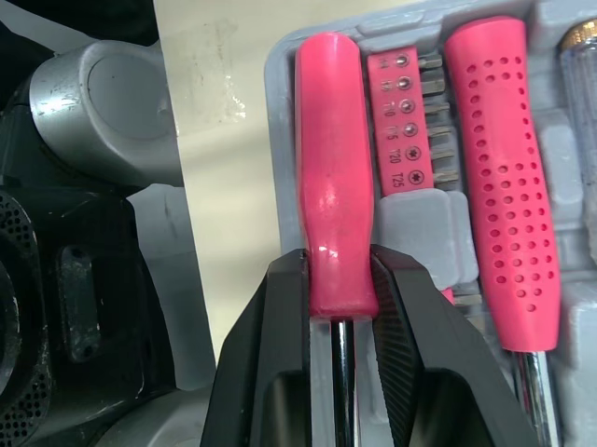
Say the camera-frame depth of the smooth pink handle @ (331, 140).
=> roughly 100 millimetres
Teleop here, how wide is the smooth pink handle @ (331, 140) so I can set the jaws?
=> roughly 21 millimetres
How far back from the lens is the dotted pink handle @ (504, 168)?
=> roughly 111 millimetres
